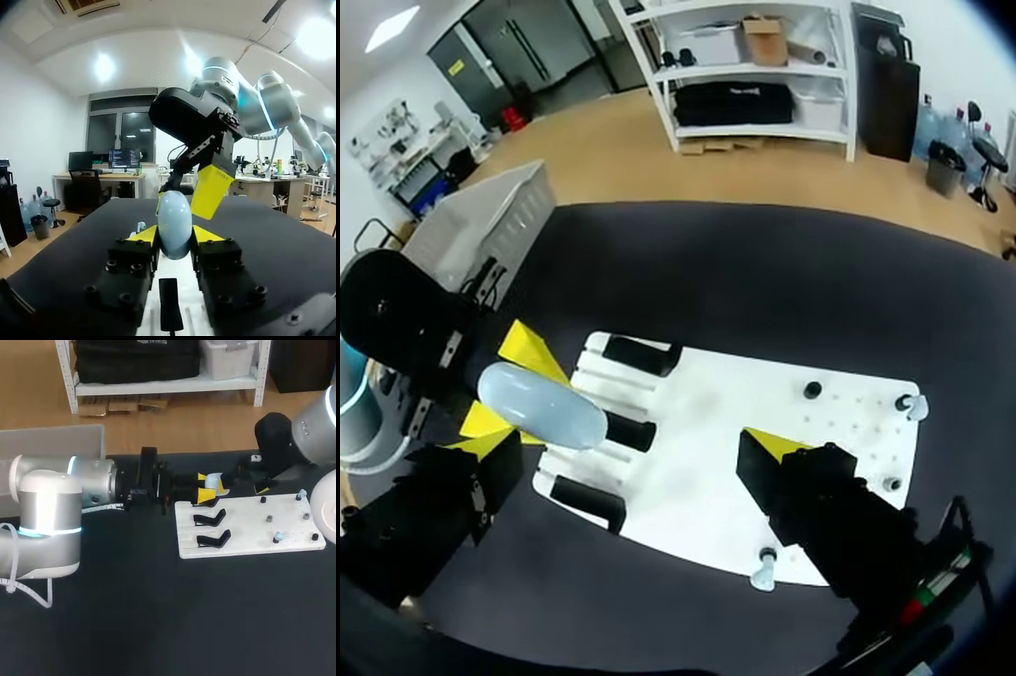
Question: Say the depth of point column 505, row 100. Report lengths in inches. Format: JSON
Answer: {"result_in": 104.0}

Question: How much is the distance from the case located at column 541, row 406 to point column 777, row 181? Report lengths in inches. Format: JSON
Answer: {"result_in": 63.8}

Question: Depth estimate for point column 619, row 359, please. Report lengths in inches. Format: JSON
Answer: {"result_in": 9.0}

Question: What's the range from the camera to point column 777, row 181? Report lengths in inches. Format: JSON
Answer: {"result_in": 53.5}

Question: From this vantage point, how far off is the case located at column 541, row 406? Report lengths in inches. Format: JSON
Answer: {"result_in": 4.1}

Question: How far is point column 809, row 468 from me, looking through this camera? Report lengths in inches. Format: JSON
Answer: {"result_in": 2.8}

